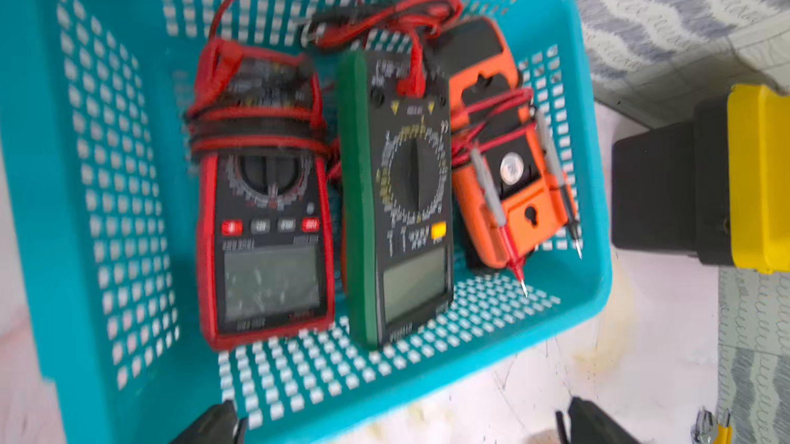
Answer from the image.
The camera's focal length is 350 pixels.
If x were measured leftward from the right edge, which of the red-cased multimeter at [254, 115] and the image centre would have the higher x, the object or the centre?
Answer: The object.
Which side of the green multimeter at [393, 128] needs a block so the red-cased multimeter at [254, 115] can't slide sideways into it, right or left, from the camera's view?
Answer: Left.
